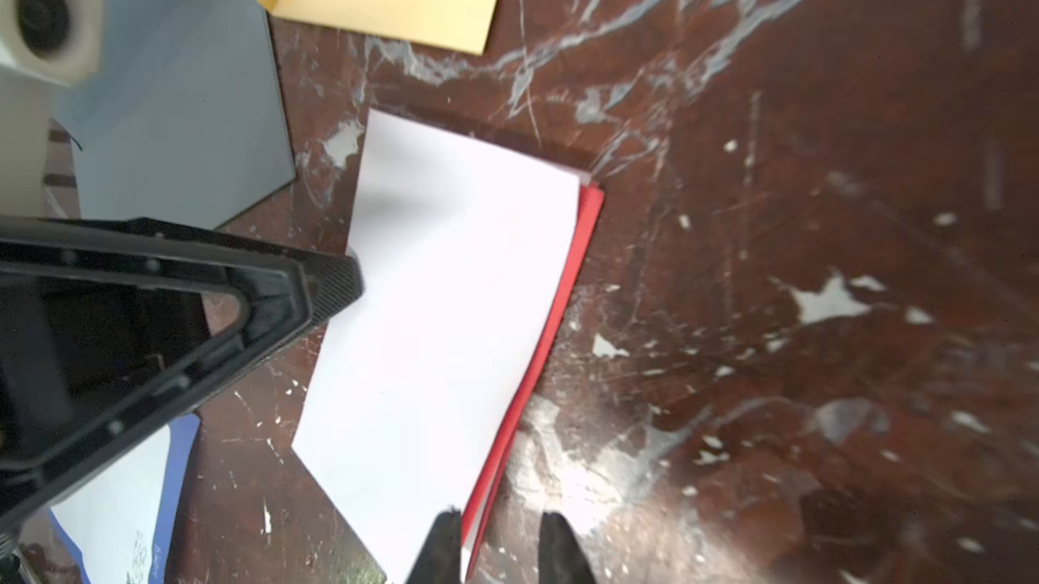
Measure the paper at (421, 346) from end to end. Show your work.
True size ≈ 14.0 cm
Opposite edges: (364, 543), (481, 142)
Size in pixels = √((481 - 364)² + (543 - 142)²) = 418 px
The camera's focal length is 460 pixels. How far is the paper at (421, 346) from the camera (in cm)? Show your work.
Distance = focal length · true size / size in pixels = 460 · 14.0 / 418 = 15.4 cm
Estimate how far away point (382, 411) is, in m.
0.163
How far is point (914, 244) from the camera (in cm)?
9.1
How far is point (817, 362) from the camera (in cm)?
9.9
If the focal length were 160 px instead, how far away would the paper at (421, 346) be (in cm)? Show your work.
Distance = focal length · true size / size in pixels = 160 · 14.0 / 418 = 5.4 cm
